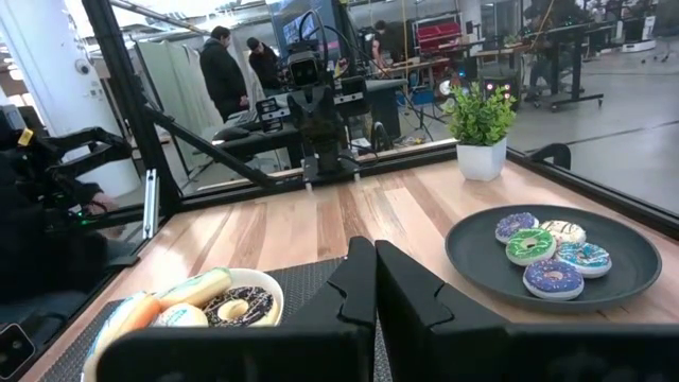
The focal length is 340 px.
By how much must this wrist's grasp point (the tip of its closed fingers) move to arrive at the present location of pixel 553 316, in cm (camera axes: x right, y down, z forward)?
(18.0, 9.2, 20.0)

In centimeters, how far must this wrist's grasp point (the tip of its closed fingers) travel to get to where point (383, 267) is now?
2.3

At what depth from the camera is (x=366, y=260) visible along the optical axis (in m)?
0.09

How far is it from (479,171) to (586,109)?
2953 mm

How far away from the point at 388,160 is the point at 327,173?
148 millimetres

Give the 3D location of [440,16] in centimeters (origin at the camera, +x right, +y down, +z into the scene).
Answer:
(88.9, -158.2, 307.9)

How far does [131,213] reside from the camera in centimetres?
73.4

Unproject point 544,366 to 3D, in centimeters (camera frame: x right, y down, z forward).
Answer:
(2.2, 1.8, 3.7)

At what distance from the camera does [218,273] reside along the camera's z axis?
38.1cm

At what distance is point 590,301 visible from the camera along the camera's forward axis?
0.932 feet

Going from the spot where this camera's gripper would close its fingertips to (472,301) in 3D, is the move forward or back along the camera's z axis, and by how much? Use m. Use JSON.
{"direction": "back", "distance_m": 0.042}

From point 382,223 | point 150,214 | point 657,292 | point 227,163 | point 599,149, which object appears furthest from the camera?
point 599,149

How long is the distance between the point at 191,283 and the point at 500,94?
0.53 m

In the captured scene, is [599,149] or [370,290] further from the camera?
[599,149]

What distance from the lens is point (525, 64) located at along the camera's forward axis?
2.99 metres

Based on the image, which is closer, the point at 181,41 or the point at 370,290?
the point at 370,290

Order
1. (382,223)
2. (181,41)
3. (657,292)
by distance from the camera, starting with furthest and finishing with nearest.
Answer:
1. (181,41)
2. (382,223)
3. (657,292)

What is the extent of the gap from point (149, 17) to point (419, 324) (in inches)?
156.81

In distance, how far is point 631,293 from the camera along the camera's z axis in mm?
283

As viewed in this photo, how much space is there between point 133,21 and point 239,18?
951mm

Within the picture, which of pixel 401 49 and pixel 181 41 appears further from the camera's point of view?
pixel 181 41

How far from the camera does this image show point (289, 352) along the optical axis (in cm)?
3.6

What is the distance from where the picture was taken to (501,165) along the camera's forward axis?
2.060 ft

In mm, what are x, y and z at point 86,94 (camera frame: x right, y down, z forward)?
(-1896, -733, 2552)

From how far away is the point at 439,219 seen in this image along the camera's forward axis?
523 mm

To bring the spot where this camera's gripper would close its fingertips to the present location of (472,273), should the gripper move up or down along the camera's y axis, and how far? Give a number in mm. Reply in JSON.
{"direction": "down", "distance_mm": 67}

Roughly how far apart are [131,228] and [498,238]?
0.68 m
